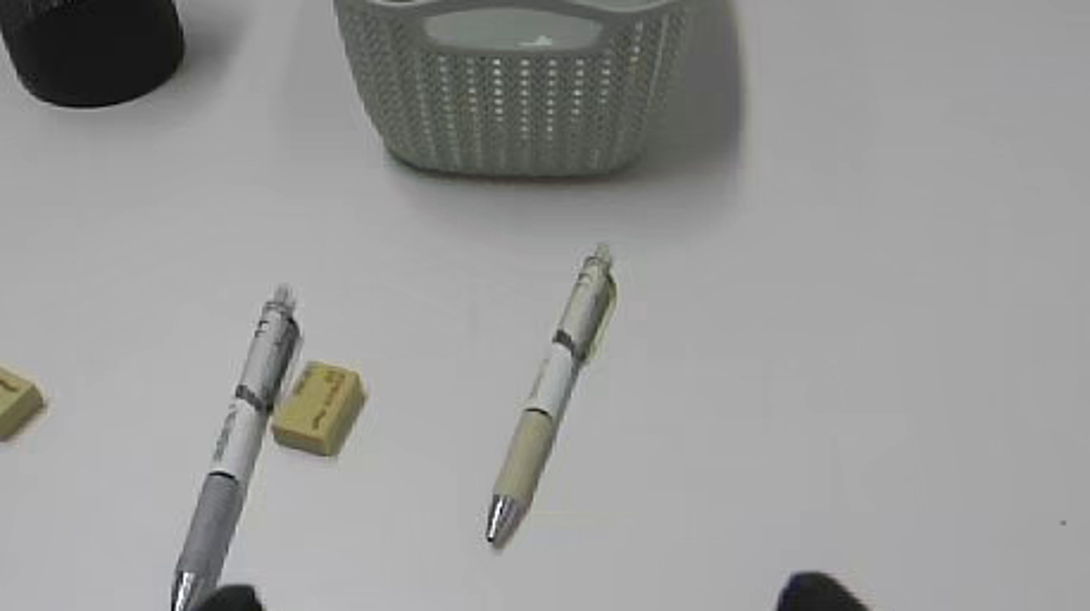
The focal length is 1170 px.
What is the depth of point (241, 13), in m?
0.573
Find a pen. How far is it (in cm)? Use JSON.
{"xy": [593, 295], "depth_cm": 44.7}
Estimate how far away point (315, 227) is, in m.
0.483
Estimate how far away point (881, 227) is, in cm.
48.4
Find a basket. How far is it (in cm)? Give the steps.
Location: (515, 32)
Endpoints: (343, 39), (686, 39)
Apparent size = 686 - 343 = 343 px
Real size ≈ 13.3 cm
Distance = focal length × real size / apparent size = 1170 × 13.3 / 343 = 45.4 cm
